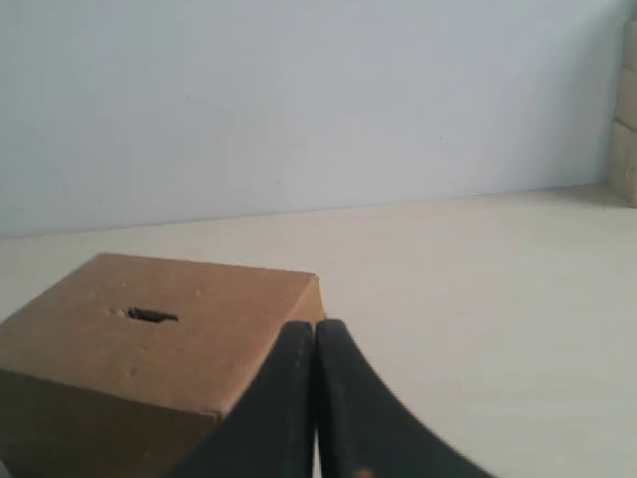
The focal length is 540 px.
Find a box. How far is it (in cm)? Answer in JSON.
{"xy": [105, 380], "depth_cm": 29.4}
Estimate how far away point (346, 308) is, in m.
0.508
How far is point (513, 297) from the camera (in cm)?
48.8
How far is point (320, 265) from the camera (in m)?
0.587
